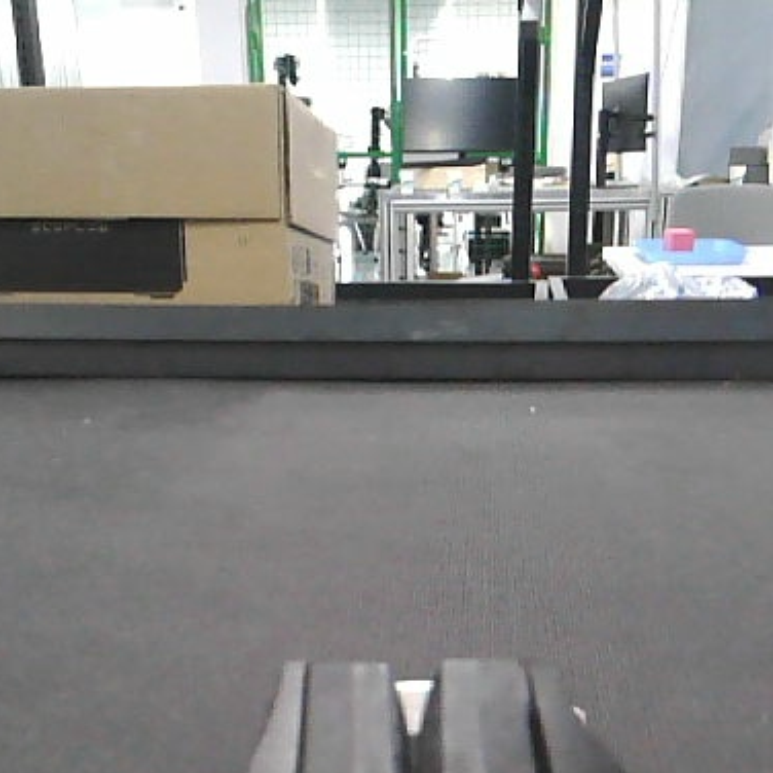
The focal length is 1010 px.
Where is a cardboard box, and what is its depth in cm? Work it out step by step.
Pixel: (163, 196)
Endpoints: (90, 89), (90, 301)
Size in pixels = 301 - 89 = 212 px
Physical size ≈ 20.6 cm
Depth = focal length × physical size / size in pixels = 1010 × 20.6 / 212 = 98.1 cm
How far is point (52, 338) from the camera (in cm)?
104.0
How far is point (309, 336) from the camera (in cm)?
100.9
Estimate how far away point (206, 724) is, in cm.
43.6
